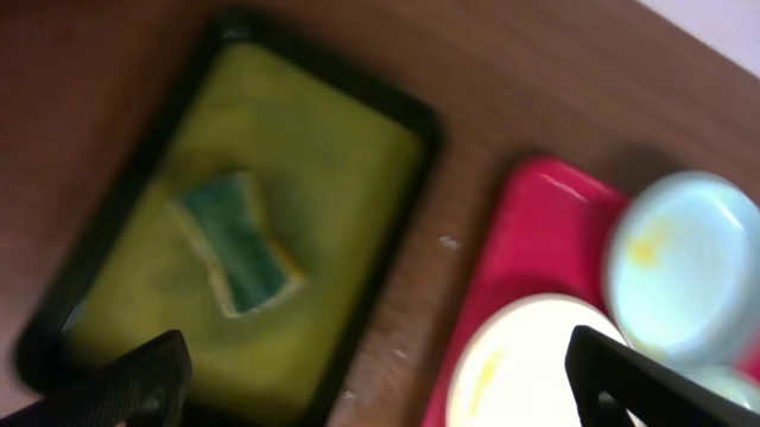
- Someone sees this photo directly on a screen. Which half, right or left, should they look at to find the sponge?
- Left
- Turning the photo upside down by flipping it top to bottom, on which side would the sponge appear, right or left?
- Left
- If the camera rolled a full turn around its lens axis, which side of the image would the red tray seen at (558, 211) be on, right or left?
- Right
